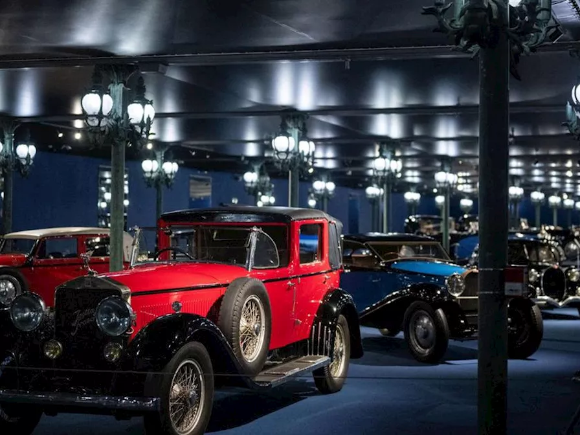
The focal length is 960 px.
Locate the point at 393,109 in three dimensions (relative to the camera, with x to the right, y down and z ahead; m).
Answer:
(2.07, -2.18, 19.19)

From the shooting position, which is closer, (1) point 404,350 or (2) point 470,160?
(1) point 404,350

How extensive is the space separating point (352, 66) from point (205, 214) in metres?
5.64

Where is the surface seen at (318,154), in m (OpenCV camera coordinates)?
(0.94, -2.07, 31.41)

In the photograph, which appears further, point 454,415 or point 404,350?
point 404,350

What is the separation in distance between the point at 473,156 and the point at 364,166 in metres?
7.33

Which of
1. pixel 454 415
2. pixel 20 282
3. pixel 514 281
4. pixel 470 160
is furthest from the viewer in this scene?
pixel 470 160

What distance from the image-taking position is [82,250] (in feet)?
54.6

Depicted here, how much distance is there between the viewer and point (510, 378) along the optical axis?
10886 mm

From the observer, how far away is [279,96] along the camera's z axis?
18.0 meters

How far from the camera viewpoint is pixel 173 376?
24.0ft

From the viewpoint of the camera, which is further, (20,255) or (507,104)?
(20,255)

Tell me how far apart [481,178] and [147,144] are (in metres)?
21.6

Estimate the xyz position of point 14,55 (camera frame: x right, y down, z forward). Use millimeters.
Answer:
(-4000, -2348, 14139)

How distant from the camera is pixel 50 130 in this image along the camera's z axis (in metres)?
24.9

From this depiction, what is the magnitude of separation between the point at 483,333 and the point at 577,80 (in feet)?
20.3

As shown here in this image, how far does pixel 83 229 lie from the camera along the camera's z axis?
55.3 ft

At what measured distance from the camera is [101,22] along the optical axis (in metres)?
11.7

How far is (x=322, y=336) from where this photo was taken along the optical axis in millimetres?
10159

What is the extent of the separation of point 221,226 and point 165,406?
2.93 metres

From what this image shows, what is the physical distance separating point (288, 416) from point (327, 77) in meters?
7.93

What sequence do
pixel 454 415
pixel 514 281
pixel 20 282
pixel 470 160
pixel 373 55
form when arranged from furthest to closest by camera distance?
pixel 470 160 → pixel 20 282 → pixel 373 55 → pixel 454 415 → pixel 514 281

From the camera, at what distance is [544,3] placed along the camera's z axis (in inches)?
282
